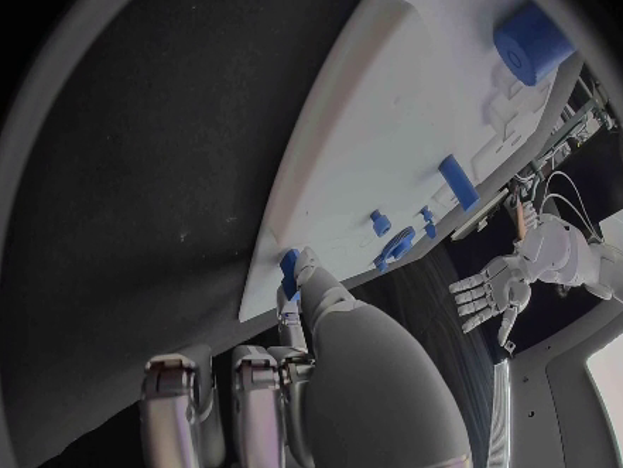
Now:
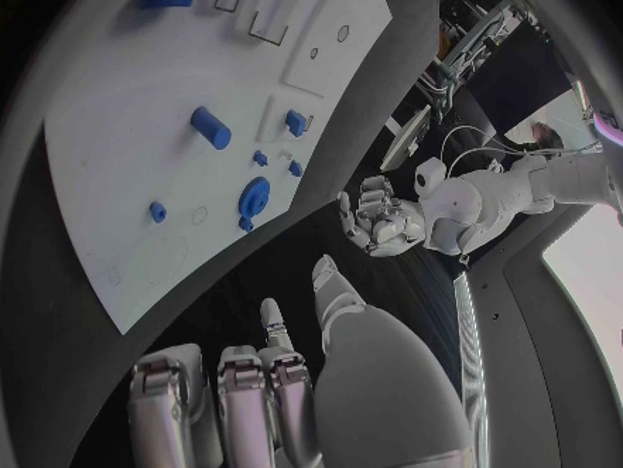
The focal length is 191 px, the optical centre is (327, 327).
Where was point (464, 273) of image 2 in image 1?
[506, 360]
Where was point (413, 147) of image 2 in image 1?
[483, 224]
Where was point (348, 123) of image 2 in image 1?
hidden
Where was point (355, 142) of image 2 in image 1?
[460, 215]
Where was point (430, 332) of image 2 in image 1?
[468, 412]
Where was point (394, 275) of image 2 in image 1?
[447, 345]
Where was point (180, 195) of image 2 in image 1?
[382, 215]
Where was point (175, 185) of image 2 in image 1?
[389, 205]
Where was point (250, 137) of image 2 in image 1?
[433, 193]
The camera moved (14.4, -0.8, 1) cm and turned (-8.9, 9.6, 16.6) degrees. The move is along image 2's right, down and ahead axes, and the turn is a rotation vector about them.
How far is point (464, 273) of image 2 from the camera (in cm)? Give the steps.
Match in image 1: (506, 360)
Lens distortion: too large to triangulate
Estimated depth ≈ 272.9 cm
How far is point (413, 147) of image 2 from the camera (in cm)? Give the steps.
Match in image 1: (483, 224)
Lens distortion: too large to triangulate
Estimated depth ≈ 152.1 cm
